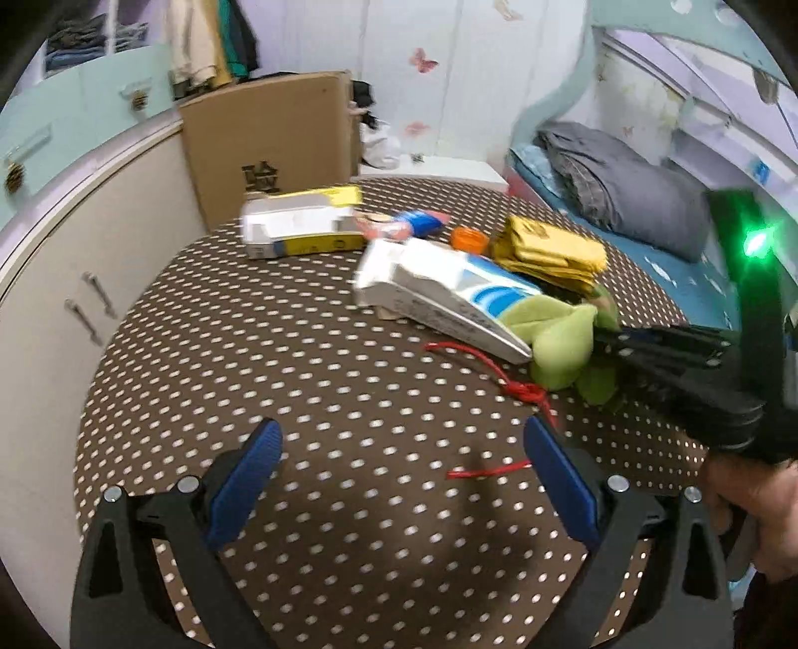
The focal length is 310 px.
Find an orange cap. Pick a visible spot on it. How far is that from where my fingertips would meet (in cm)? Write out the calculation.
Where the fingertips would meet: at (401, 413), depth ~ 13.1 cm
Orange cap: at (469, 238), depth ~ 24.8 cm
Forward = object depth - fingertip depth = 24.8 - 13.1 = 11.7 cm
Right of the fingertips ~ 5.7 cm
Down from the fingertips ~ -11.5 cm
Distance = sqrt(forward**2 + right**2 + down**2) = sqrt(11.7**2 + 5.7**2 + (-11.5)**2) = 17.4 cm
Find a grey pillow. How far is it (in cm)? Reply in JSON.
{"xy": [628, 195], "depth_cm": 82.5}
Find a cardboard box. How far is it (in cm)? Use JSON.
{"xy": [269, 145], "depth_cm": 62.4}
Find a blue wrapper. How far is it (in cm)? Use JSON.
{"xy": [413, 223], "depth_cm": 24.3}
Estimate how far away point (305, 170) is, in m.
0.70
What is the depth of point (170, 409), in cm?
14.0
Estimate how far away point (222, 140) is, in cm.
57.8
